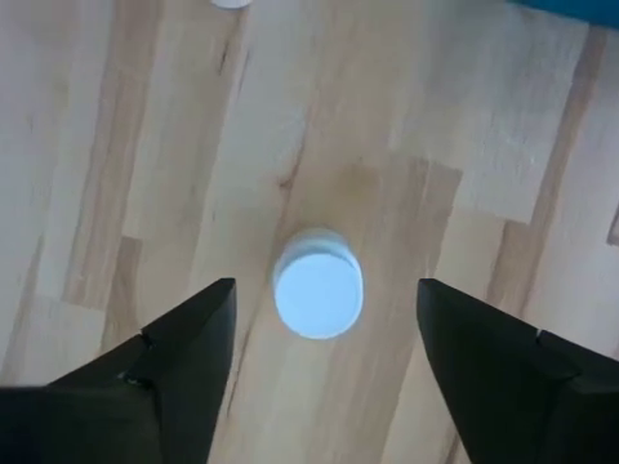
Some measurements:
What is the distance between the camera and the bottle seen at (x=319, y=280)? Use a full sentence.
Answer:
The bottle seen at (x=319, y=280) appears at a camera distance of 16.8 cm.
Tell me how far it is between the bottle seen at (x=319, y=280) and the surface at (x=531, y=54). Use a full sentence.
Answer:
The vector from the bottle seen at (x=319, y=280) to the surface at (x=531, y=54) has a length of 17.1 cm.
From where this photo was taken, how far away is the surface at (x=312, y=87)? Tell me briefly.
Answer:
The scene depth at the surface at (x=312, y=87) is 22.7 cm.
Is the surface at (x=347, y=428) at a shallower depth than the surface at (x=196, y=338)? (yes/no)
Answer:
no
